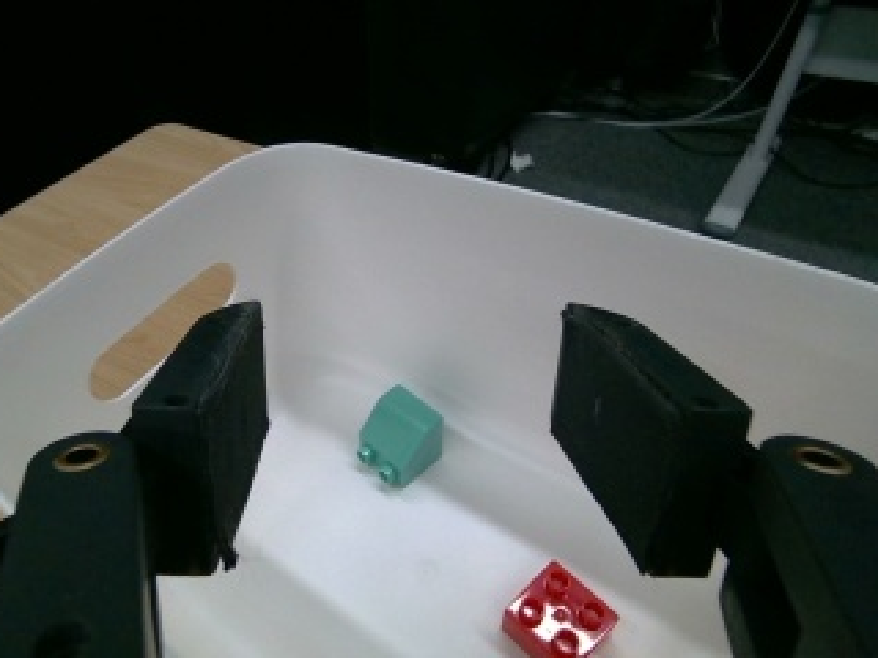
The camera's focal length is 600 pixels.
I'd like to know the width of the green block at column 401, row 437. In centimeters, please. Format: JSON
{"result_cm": 4.0}

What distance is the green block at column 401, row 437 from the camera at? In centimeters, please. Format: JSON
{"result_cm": 28.9}

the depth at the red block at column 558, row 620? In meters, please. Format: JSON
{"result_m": 0.229}

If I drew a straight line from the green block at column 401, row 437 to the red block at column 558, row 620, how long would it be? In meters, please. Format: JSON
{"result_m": 0.102}

